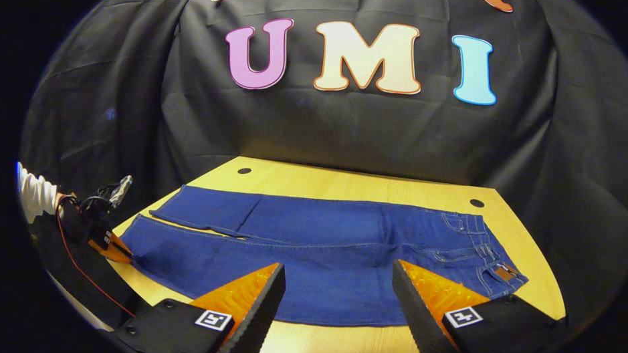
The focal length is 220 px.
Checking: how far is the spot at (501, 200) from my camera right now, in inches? 20.1 inches.
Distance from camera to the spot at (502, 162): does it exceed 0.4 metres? Yep.
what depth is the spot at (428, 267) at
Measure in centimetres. 32.2 centimetres.
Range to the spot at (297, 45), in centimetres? 58.2 centimetres.
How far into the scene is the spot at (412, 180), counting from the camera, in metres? 0.689 metres.
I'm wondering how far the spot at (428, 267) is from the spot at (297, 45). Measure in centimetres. 77.8 centimetres.
